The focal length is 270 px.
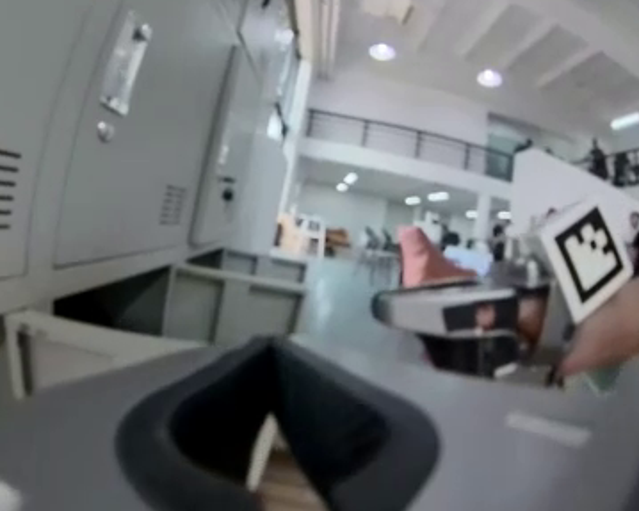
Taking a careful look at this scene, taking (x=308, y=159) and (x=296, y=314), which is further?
(x=308, y=159)

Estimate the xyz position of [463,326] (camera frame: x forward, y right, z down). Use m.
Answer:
(0.191, 0.105, 0.053)

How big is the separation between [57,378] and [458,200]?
25.799 feet

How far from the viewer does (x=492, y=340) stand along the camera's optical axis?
0.201 meters

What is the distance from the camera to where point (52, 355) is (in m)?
0.165

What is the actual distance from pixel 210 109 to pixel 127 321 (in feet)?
1.494

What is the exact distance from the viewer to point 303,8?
12.140ft

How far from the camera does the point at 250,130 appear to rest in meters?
0.679

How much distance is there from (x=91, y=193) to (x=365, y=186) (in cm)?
688.0

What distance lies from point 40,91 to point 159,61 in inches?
6.77

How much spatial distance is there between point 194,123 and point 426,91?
782.3cm

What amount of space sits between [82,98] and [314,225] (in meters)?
5.812

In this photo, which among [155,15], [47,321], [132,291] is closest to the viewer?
[47,321]

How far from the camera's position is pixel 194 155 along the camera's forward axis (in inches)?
15.89

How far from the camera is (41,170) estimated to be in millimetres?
136

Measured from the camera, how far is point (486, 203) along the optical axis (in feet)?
21.586

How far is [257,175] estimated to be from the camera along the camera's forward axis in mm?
787

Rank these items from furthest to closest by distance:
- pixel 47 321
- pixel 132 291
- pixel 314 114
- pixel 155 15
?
pixel 314 114 > pixel 132 291 > pixel 155 15 > pixel 47 321

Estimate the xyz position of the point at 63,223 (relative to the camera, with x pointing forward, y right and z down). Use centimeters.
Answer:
(17.5, -23.0, -2.0)

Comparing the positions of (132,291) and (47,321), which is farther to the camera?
(132,291)

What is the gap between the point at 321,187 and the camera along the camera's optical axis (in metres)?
6.676

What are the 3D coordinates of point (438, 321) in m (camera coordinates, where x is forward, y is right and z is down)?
(0.195, 0.087, 0.049)

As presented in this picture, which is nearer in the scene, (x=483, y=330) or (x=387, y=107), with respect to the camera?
(x=483, y=330)
